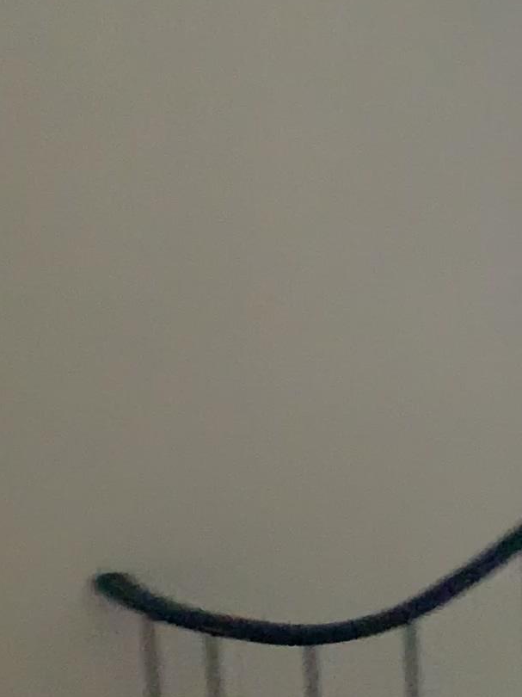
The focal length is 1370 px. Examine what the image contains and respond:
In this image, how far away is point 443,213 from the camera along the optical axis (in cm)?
216

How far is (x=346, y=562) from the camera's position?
219 centimetres

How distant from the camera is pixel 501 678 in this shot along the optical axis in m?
2.26

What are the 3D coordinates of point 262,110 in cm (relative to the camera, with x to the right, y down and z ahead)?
(0, -35, 209)

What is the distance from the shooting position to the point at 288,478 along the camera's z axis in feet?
7.08

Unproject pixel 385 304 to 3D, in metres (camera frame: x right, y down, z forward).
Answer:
(0.20, -0.07, 2.15)

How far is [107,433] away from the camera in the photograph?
210 cm

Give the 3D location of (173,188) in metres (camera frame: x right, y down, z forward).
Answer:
(-0.13, -0.24, 2.07)

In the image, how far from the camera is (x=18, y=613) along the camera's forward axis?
82.8 inches

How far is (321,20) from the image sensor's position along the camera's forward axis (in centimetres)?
209

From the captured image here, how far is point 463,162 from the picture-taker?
2.15 m

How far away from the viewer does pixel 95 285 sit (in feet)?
6.80
